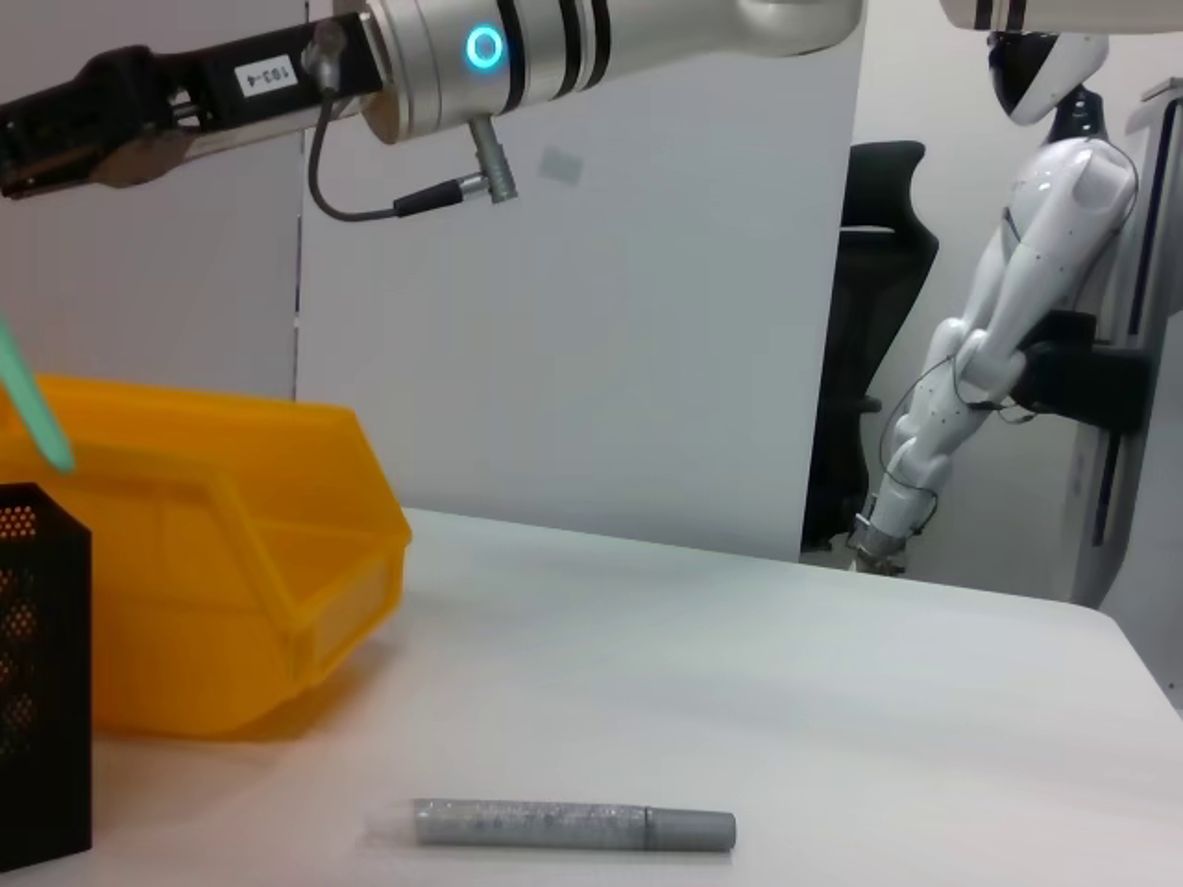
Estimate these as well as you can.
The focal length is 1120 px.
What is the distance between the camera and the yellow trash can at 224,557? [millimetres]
It's about 431 millimetres away.
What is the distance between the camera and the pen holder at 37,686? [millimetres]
It's about 354 millimetres away.
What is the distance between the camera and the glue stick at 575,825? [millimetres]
It's about 395 millimetres away.
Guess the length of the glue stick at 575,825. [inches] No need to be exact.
It measures roughly 5 inches.
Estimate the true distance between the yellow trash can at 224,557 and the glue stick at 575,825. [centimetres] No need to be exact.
That's roughly 17 centimetres.
